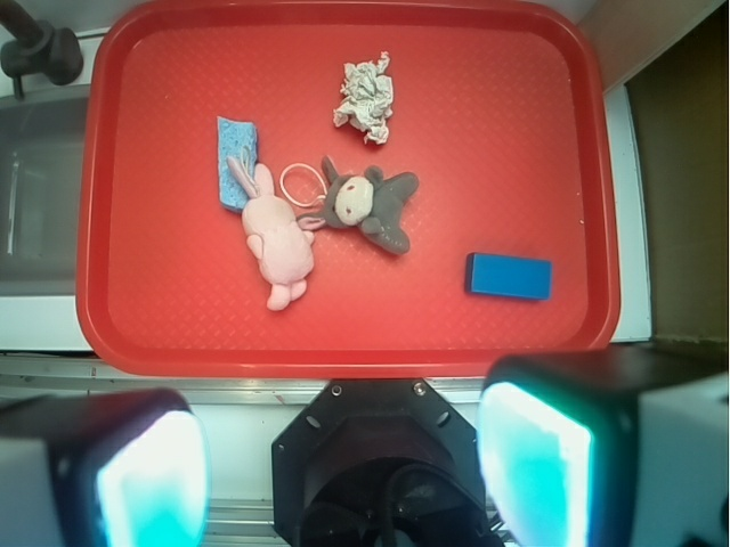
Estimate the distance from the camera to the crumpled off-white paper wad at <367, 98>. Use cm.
27.3 centimeters, roughly.
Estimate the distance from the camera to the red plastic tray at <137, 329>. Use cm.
27.8 centimeters, roughly.
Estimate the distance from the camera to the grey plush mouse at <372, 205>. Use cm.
25.4 centimeters, roughly.
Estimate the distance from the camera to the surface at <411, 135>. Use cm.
29.3 centimeters, roughly.
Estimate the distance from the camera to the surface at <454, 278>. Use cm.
28.6 centimeters, roughly.
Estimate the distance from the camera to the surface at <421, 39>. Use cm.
29.9 centimeters, roughly.
